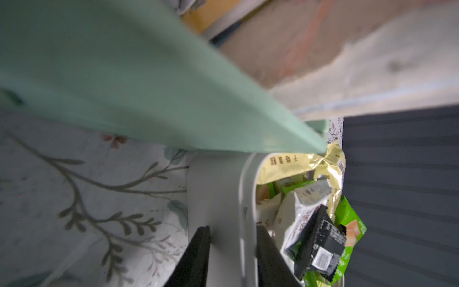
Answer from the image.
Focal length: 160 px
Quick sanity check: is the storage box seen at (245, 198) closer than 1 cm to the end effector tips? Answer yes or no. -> no
